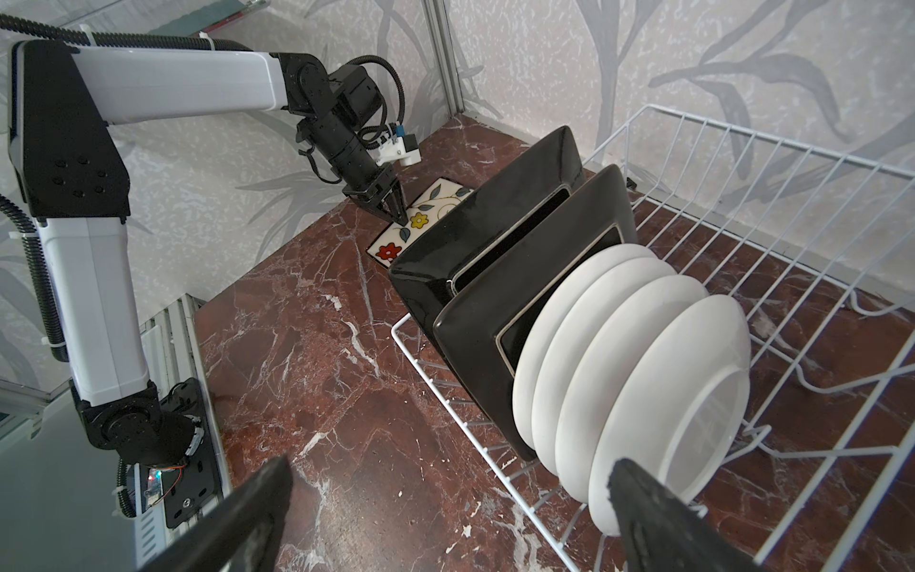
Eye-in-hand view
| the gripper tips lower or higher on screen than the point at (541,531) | higher |
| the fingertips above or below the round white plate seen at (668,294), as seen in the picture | below |
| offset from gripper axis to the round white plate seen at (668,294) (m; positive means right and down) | [0.16, 0.02] |
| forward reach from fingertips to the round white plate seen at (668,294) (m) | 0.14 |
